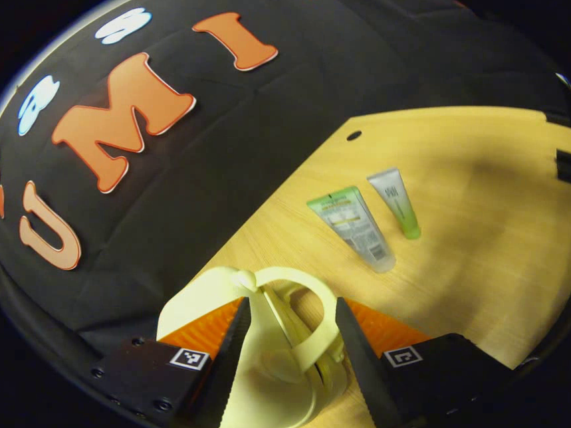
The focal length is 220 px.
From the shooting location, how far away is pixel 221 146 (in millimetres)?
488

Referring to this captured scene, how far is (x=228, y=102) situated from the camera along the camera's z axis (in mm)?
462

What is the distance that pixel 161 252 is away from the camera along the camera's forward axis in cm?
51.2

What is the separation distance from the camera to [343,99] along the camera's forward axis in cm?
59.7

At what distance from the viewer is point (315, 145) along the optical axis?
23.95 inches

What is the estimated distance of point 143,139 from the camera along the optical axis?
0.401 metres

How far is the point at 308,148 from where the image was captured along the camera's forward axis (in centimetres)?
60.1

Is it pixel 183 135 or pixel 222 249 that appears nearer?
pixel 183 135

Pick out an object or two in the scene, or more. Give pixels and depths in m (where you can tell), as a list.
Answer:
- black cloth wall [238, 153]: 0.516 m
- light wooden counter [464, 286]: 0.170 m
- small pale-yellow plastic suitcase [258, 365]

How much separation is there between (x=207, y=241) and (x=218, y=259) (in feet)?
0.214

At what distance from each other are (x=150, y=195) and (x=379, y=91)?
84.8 centimetres

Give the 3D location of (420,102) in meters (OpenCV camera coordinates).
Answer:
(0.551, -0.517, 0.628)

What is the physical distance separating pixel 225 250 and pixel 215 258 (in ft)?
0.146

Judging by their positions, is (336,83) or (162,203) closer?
(162,203)

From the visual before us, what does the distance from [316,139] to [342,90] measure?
0.802 ft

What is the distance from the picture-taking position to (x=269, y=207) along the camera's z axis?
0.590m

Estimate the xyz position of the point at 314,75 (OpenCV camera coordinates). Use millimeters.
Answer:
(88, -490, 527)

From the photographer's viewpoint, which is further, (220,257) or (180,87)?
(220,257)
